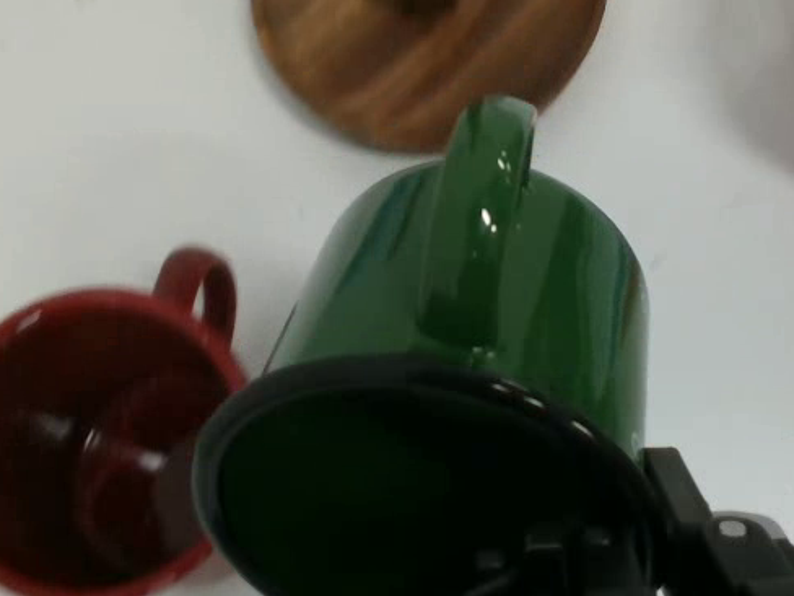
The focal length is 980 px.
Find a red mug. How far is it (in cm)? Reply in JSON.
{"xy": [72, 448], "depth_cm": 36.9}
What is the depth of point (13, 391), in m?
0.320
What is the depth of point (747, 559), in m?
0.141
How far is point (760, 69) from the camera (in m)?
0.416
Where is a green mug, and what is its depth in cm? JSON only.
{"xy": [472, 308], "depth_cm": 15.3}
